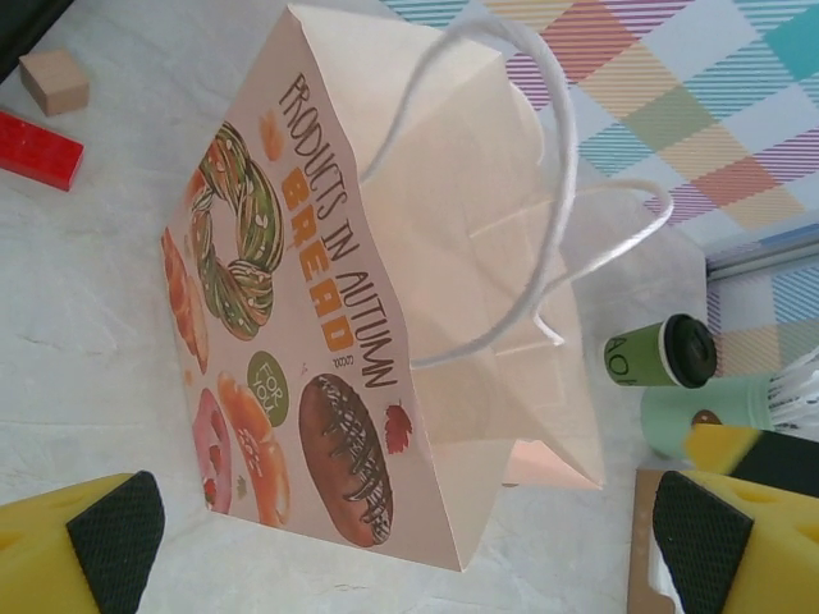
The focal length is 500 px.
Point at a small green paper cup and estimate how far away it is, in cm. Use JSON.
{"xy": [672, 352], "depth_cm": 56.9}
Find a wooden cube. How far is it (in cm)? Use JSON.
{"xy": [55, 79], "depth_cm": 34.7}
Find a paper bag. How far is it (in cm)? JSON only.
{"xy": [314, 280], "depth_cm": 20.9}
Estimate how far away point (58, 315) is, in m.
0.343
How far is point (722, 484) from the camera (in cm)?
8.2
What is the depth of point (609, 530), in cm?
60.5
